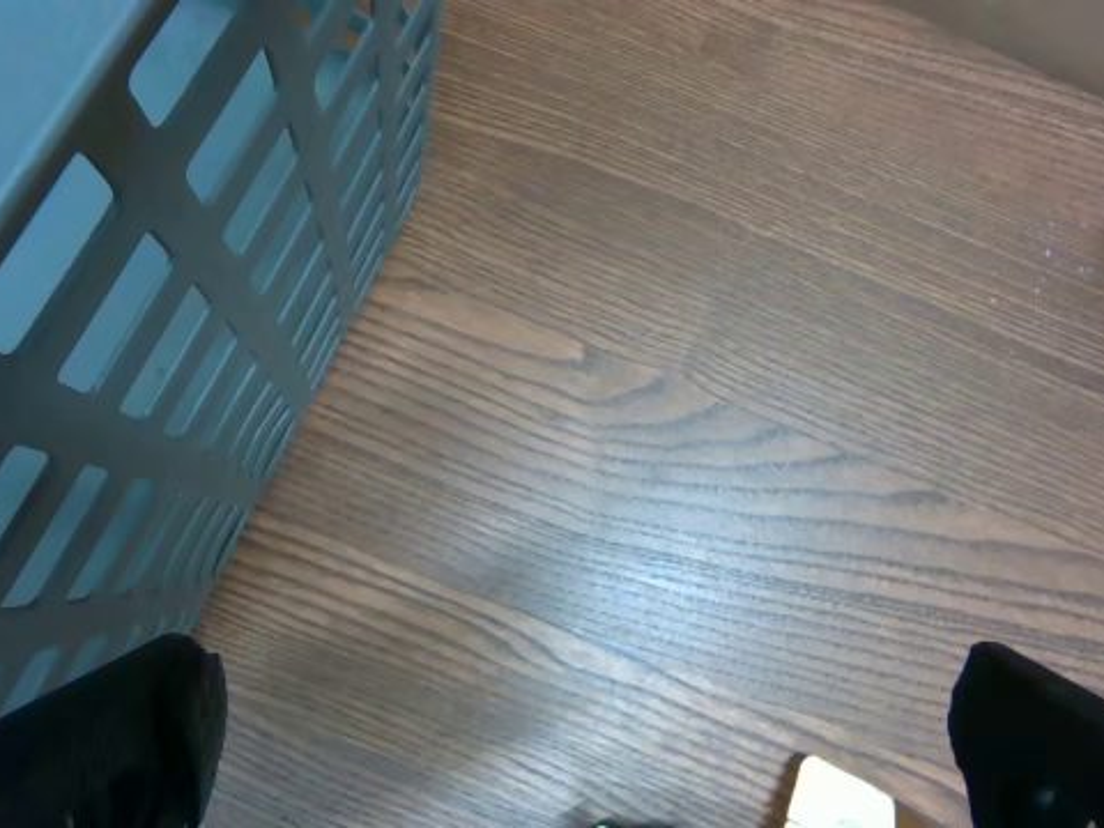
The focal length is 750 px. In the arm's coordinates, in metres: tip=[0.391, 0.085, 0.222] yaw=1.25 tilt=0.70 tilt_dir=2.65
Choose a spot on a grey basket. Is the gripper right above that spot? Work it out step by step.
Grey basket: at (33, 578)
Going straight down, the gripper lands at: (485, 620)
Error right in the picture ≈ -0.092 m
Error up in the picture ≈ 0.011 m
Picture right, in the arm's axes = (cos(yaw), sin(yaw)) = (cos(1.25), sin(1.25)) = (0.315, 0.949)
Picture up, in the arm's axes = (-sin(yaw), cos(yaw)) = (-0.949, 0.315)
Move = error right · picture right + error up · picture up = -0.092 · (0.315, 0.949) + 0.011 · (-0.949, 0.315) = (-0.039, -0.084) m
Goal = tip + move = (0.391, 0.085) + (-0.039, -0.084) = (0.352, 0.001) m
Length of the move = √((-0.039)² + (-0.084)²) = 0.093 m
Lined up (within 0.02 m)? 0.093 ≥ 0.02, so no
